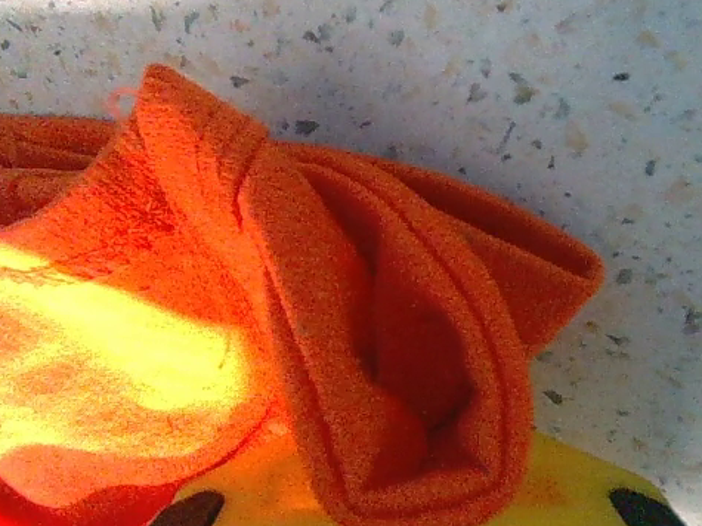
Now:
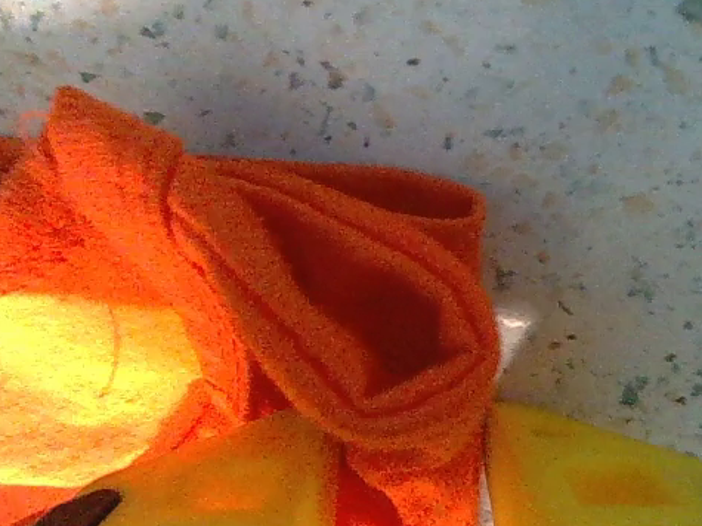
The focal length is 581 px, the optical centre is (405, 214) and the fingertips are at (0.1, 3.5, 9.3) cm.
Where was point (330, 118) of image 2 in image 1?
[511, 136]
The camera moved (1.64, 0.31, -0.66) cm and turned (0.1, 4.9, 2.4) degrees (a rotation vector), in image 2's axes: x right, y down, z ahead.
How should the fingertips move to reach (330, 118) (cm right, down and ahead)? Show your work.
In image 1: (511, 136)
Lens distortion: small
Corrected for the turn = (511, 136) rotated by (-0.1, -4.9, -2.4) degrees = (457, 135)
Shift in x = 457 - 330 = 127 px
Pixels from centre = 457 - 405 = 52 px
Depth = (focal length * move right - pixels from centre * move ahead) / shift = (581 * 1.64 - 52 * (-0.66)) / 127 = (952.84 - (-34.32)) / 127 = 987.16 / 127 = 7.8 cm
Right of the camera = (x - centre x) * depth / focal length = (330 - 405) * 7.8 / 581 = -1.0 cm
Down from the camera = (y - centre y) * depth / focal length = (118 - 214) * 7.8 / 581 = -1.3 cm
Offset = (right, down, depth) - fingertips = (-1.0, -1.3, 7.8) - (0.1, 3.5, 9.3) = (-1.1, -4.8, -1.5) cm
Would closing now pinch that exact spot? no
